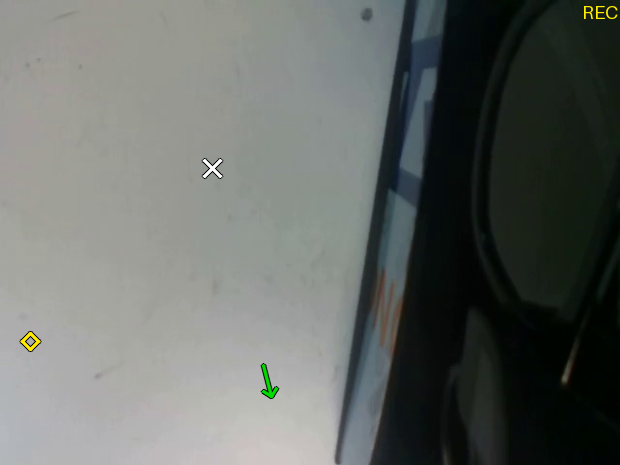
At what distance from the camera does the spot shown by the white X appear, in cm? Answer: 16.9 centimetres.
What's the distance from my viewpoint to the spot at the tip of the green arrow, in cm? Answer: 18.6 centimetres.
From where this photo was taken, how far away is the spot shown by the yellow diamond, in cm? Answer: 17.7 centimetres.
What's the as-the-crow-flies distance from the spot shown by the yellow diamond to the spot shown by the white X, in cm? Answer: 7.6 centimetres.
